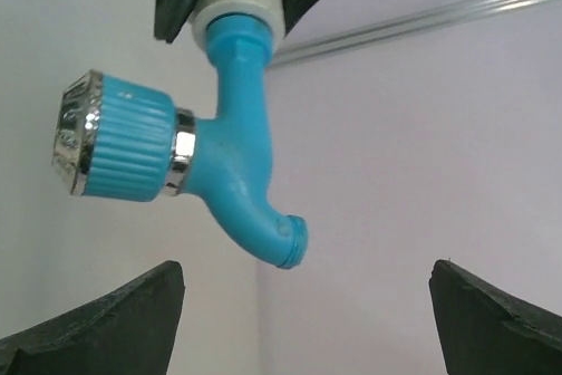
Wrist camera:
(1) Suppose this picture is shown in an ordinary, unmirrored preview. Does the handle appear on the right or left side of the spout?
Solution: left
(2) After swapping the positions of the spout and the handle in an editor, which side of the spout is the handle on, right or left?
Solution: right
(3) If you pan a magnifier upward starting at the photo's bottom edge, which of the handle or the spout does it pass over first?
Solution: the spout
